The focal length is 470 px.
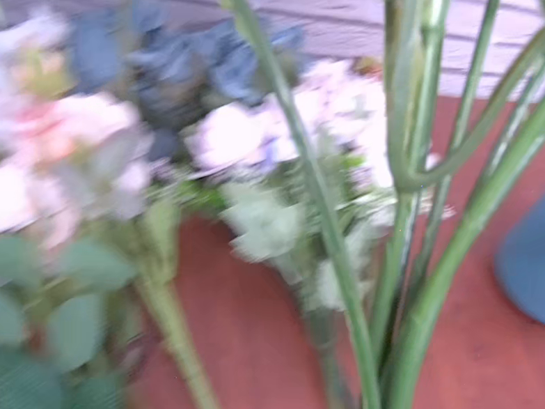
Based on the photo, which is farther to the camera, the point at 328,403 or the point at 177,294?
the point at 177,294

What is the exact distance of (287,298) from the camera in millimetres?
373

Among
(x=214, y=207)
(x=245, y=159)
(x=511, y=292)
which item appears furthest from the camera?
(x=511, y=292)

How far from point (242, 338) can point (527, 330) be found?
0.245 metres

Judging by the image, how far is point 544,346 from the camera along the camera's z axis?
0.377 m

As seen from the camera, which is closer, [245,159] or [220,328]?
[245,159]

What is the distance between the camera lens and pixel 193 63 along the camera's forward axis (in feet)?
1.193

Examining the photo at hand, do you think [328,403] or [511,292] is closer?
[328,403]

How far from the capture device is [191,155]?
1.121ft

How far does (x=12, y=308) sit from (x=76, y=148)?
8.8cm

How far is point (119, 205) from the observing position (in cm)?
33.6

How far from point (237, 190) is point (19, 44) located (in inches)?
5.96

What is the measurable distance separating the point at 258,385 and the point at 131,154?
16.8cm

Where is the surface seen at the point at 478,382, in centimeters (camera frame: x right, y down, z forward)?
(16.3, 13.2, 35.1)

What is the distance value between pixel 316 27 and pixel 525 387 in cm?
39.9

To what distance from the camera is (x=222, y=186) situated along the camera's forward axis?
12.71 inches

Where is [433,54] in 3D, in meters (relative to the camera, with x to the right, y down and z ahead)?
(0.025, -0.022, 0.068)

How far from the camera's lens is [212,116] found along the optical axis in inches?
12.50

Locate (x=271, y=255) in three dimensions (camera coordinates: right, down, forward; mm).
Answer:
(3, 33, 338)

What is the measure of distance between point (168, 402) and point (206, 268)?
91mm

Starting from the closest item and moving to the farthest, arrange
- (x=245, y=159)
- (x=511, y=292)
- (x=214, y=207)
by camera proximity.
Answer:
(x=245, y=159) → (x=214, y=207) → (x=511, y=292)

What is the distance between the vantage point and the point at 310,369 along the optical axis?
34.3cm

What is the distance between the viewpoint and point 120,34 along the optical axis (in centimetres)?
36.4
